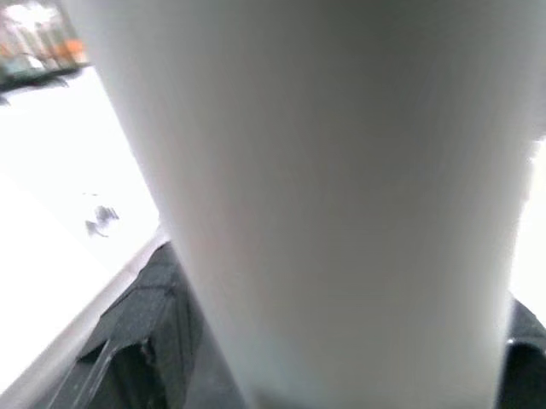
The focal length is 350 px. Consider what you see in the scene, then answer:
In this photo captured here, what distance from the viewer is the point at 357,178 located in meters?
0.043

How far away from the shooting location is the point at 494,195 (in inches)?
1.88

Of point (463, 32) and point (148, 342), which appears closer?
point (463, 32)

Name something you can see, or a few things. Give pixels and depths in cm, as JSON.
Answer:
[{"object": "leg", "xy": [325, 195], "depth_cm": 4.4}]

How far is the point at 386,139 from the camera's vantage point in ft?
0.135

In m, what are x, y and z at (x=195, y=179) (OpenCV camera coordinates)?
(-0.011, -0.003, 0.049)

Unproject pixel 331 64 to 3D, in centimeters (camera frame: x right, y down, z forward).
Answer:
(0.6, -1.5, 3.8)

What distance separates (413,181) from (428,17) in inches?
0.74

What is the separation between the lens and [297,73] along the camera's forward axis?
38 millimetres

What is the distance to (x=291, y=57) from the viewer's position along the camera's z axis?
38mm

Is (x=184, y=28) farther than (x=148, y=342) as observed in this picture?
No

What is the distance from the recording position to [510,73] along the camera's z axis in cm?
4.1

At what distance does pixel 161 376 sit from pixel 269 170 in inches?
1.82

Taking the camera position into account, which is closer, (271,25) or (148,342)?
(271,25)

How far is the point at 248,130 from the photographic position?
0.042m

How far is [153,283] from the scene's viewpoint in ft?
0.229
